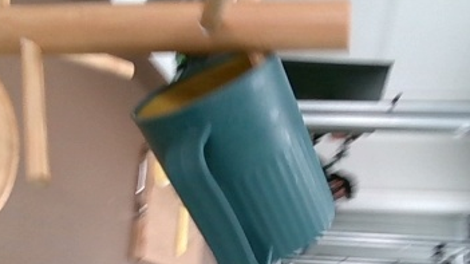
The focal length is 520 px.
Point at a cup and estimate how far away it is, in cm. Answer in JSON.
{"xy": [225, 132], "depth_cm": 21.3}
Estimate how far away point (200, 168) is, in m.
0.21
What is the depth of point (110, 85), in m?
0.66
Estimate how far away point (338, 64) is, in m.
1.31
